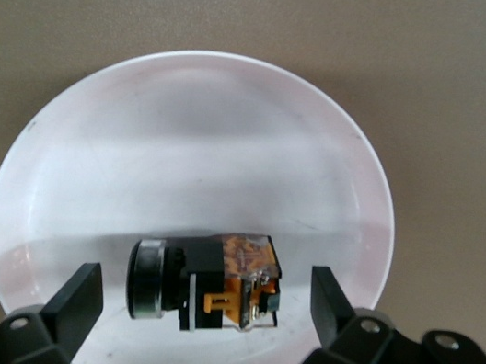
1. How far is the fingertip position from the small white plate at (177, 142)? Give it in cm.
6.3 cm
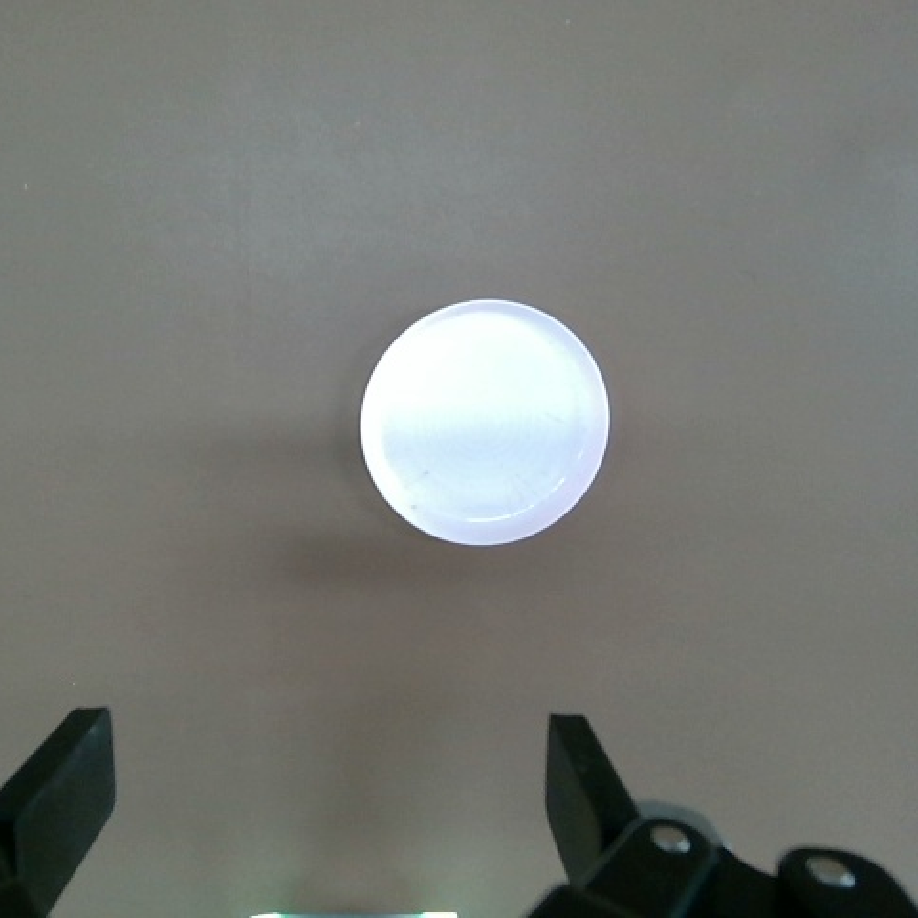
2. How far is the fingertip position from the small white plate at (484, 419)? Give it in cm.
42.3 cm
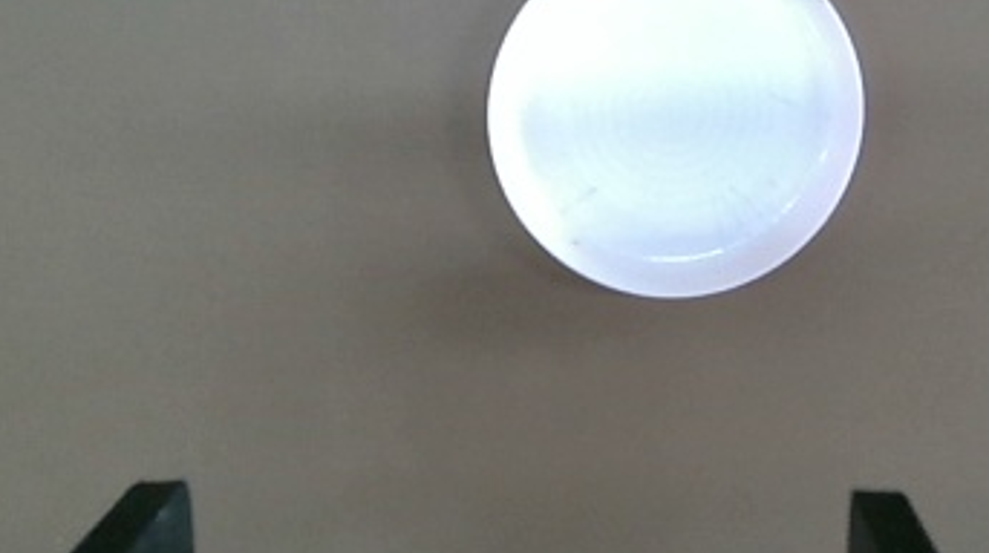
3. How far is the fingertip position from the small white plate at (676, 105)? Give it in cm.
40.8 cm
